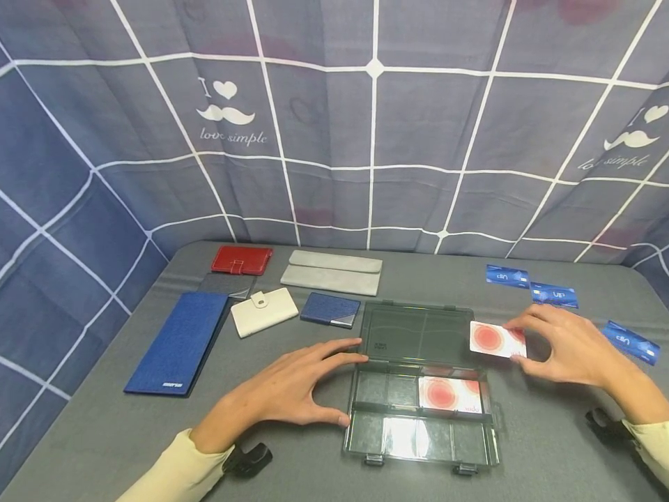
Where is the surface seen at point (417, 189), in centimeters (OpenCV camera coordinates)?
(15.2, -12.5, 57.4)

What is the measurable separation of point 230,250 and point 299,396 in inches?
15.09

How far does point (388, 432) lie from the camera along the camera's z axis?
44.6 centimetres

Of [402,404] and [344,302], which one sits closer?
[402,404]

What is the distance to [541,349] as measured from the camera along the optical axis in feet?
1.66

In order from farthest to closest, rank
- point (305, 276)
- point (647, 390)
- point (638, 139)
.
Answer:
point (305, 276), point (638, 139), point (647, 390)

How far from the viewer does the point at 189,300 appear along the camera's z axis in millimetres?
608

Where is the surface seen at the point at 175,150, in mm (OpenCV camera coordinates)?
(-265, -188, 585)

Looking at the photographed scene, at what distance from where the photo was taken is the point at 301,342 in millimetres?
565

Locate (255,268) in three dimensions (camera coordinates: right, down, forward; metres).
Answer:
(-0.156, 0.038, 0.676)

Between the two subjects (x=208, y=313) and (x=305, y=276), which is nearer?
(x=208, y=313)

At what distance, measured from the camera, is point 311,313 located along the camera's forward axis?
1.928 ft

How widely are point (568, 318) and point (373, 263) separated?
354 millimetres

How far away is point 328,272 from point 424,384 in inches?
11.43

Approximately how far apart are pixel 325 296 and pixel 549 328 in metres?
0.37

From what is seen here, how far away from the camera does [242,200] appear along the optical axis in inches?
26.38

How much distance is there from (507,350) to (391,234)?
1.124ft

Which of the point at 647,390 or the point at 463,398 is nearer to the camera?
the point at 647,390

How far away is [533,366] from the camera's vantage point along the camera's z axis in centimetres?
41.9

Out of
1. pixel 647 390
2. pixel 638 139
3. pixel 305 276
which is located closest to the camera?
pixel 647 390

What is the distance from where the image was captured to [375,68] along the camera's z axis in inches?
16.61

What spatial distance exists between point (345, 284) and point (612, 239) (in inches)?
21.62

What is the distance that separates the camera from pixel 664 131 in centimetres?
41.5
